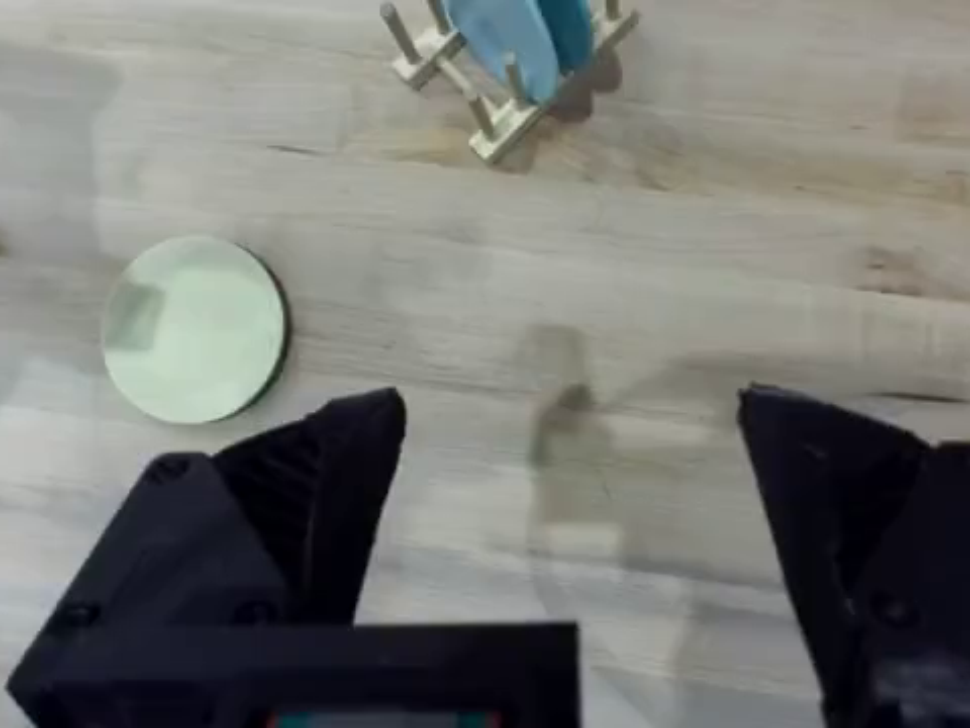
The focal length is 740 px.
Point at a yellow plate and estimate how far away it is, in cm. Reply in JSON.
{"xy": [197, 322], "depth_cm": 45.6}
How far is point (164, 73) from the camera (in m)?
0.469
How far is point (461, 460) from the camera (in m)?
0.440
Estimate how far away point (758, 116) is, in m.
0.443
